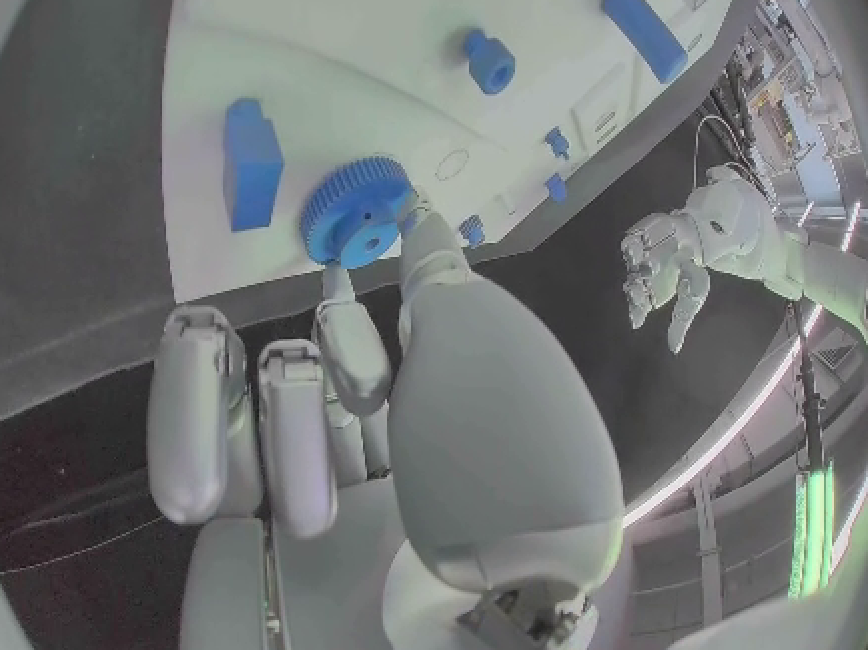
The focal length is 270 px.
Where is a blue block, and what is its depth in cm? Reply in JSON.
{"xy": [250, 164], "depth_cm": 5.2}
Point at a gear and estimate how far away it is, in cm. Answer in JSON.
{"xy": [356, 210], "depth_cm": 11.4}
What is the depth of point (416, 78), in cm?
7.3
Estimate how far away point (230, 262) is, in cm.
11.0
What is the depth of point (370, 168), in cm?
10.8
